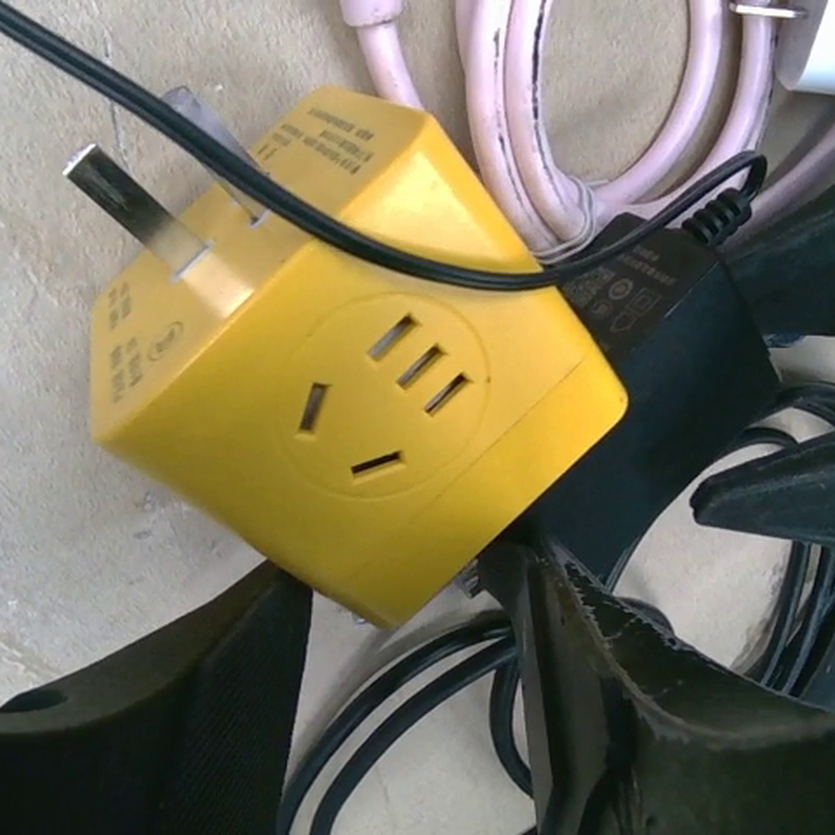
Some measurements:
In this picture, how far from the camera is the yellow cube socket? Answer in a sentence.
The depth of the yellow cube socket is 10.4 cm.

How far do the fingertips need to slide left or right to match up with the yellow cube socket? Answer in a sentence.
The lateral shift required before the jaws line up with the yellow cube socket is 0.7 cm left.

